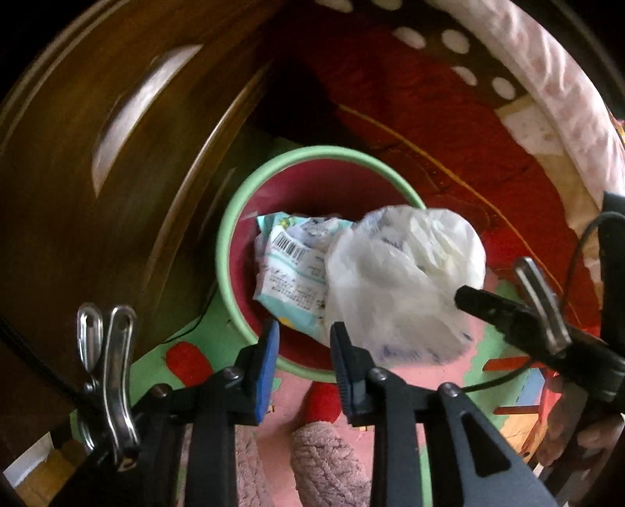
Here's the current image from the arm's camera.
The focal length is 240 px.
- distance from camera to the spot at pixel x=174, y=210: 6.1in
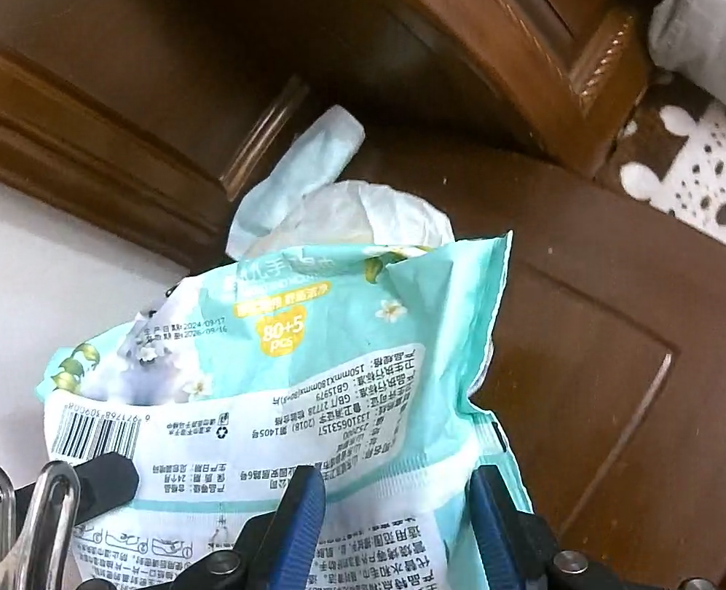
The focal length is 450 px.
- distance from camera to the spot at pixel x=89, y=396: 6.2in
